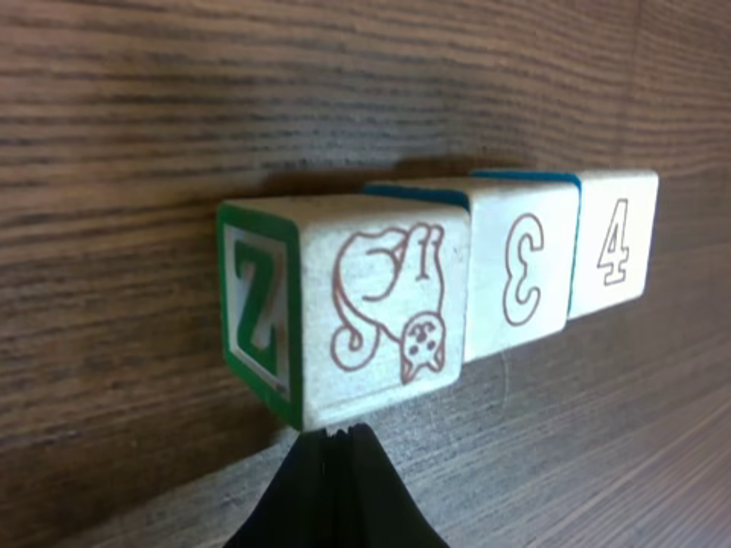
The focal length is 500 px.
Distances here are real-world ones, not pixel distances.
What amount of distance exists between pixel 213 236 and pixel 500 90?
0.256 ft

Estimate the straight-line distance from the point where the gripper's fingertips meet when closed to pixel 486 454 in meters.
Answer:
0.065

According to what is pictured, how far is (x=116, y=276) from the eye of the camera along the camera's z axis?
77 mm

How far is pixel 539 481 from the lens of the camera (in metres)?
0.164

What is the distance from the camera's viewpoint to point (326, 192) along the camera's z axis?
0.097 m

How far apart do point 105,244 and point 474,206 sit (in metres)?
0.057

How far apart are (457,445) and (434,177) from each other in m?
0.072

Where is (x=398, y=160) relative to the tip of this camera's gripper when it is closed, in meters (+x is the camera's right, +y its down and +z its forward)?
(0.012, -0.058, 0.011)

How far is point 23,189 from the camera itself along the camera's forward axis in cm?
6.7

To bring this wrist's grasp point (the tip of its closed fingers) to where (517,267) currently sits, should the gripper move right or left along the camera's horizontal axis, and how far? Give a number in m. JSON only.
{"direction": "right", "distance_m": 0.031}

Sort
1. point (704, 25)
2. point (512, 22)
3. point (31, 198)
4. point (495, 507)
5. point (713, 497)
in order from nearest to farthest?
1. point (31, 198)
2. point (512, 22)
3. point (495, 507)
4. point (704, 25)
5. point (713, 497)

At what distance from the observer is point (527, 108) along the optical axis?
0.418ft

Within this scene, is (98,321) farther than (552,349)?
No

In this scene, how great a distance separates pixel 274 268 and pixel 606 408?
0.526 feet

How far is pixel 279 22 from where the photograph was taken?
8.5 cm

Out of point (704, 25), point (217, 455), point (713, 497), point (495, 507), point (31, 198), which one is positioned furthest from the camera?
point (713, 497)

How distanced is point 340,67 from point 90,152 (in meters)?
0.047

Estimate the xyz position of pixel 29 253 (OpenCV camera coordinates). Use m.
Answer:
(-0.049, -0.003, 0.069)

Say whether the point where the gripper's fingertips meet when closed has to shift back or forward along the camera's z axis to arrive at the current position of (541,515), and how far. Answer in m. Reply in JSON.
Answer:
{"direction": "forward", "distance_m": 0.074}

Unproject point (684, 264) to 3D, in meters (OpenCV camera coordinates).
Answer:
(0.125, -0.004, 0.199)

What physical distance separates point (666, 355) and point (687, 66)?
0.110m

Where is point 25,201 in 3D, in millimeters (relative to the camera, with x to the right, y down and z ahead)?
(-48, -10, 68)

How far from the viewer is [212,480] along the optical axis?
9.3 cm

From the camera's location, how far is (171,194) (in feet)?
0.261

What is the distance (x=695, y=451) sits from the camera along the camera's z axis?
0.808 ft

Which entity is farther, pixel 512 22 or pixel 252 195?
pixel 512 22

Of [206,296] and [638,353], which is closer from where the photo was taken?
[206,296]
